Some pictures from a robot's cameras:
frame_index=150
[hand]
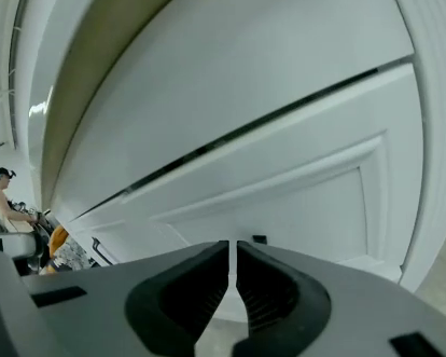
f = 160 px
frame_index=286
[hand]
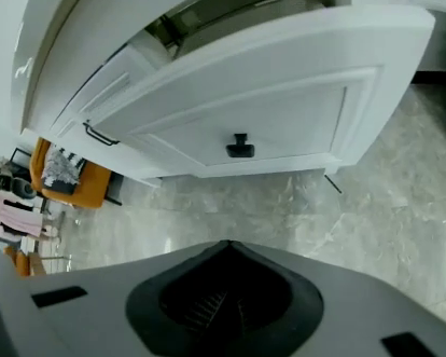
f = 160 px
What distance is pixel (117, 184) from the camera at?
124.8 centimeters.
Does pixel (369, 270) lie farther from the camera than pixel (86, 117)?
Yep.
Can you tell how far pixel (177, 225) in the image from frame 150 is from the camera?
17.0 centimeters.
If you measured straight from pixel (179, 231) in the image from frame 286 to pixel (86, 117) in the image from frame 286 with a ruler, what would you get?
67.2 centimeters.
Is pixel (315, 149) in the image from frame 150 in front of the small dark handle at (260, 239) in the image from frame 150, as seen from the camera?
Yep.
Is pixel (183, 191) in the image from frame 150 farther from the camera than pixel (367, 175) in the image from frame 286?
Nope.
